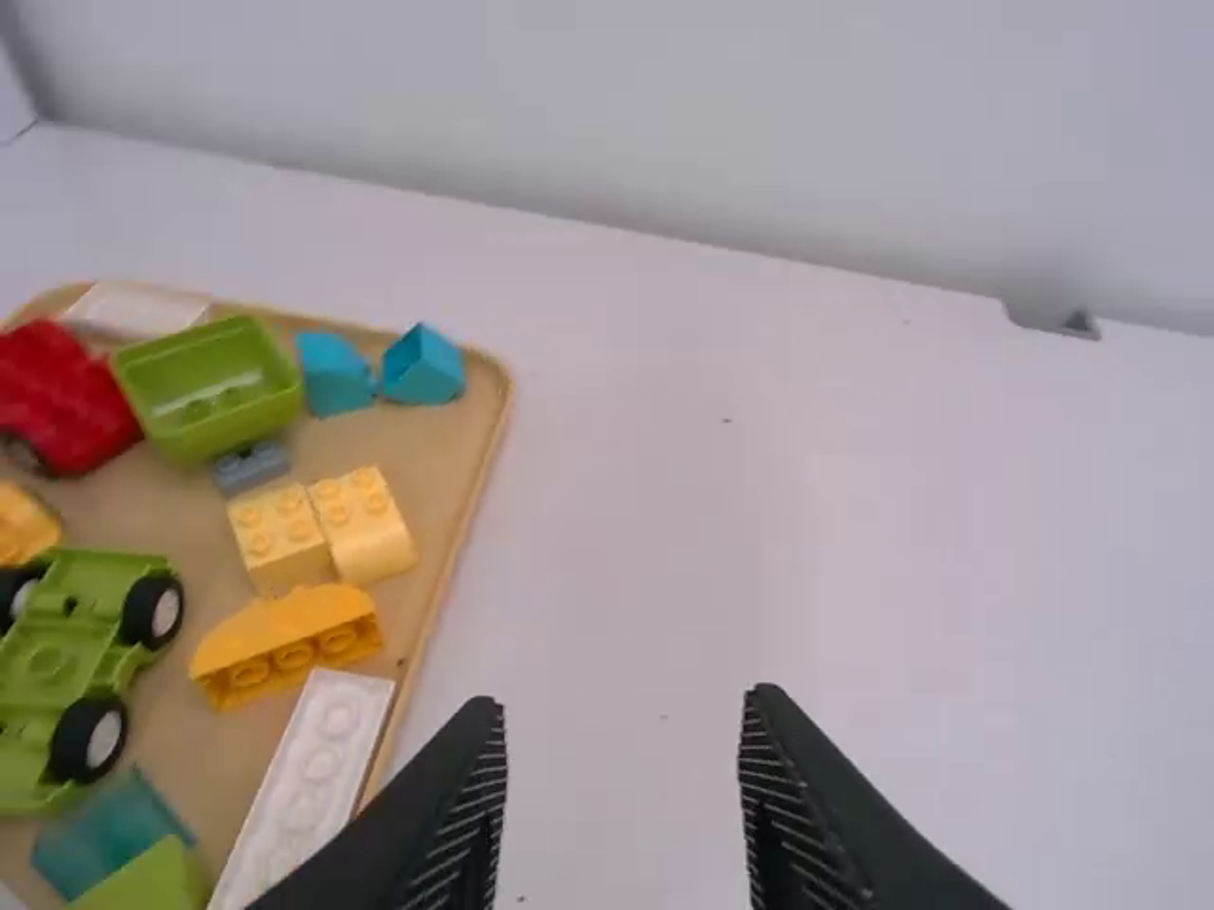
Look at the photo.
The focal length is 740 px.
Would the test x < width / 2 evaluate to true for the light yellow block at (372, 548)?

yes

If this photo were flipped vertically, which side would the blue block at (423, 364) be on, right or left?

left

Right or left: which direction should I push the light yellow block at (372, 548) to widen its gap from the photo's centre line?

left

